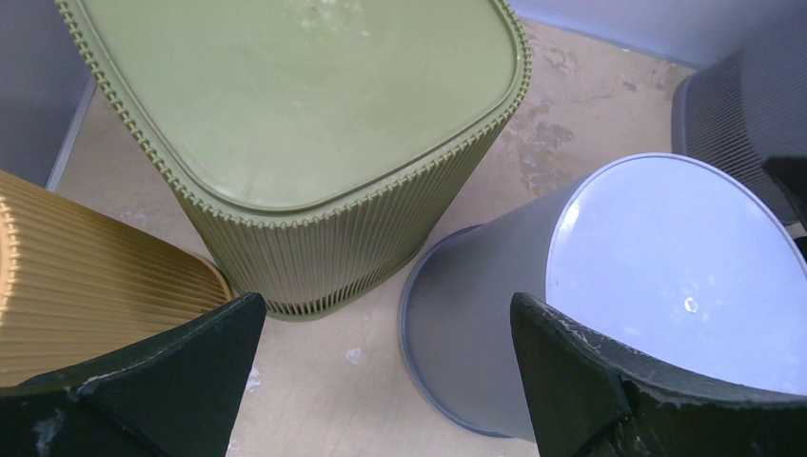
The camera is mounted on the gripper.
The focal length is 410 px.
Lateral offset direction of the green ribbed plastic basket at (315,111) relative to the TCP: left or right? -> I'm going with left.
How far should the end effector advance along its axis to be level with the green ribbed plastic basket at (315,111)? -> Still 8.4 centimetres.
